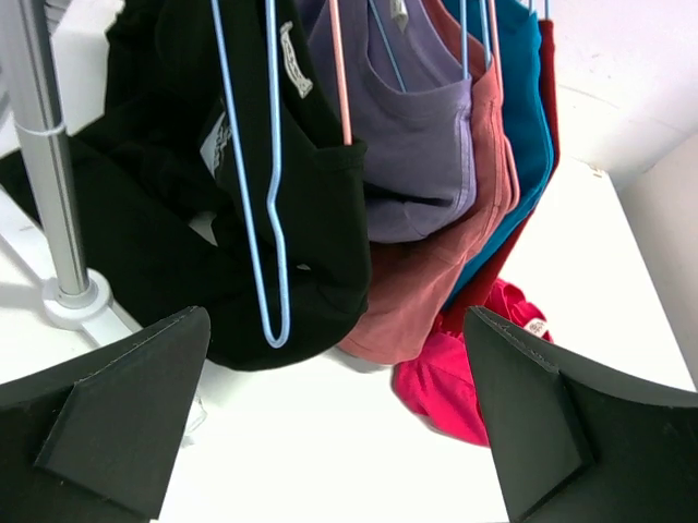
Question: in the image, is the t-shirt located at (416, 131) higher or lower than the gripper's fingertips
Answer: Higher

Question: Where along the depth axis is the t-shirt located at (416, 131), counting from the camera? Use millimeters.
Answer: 370 mm

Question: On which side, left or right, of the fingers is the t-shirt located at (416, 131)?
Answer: Right

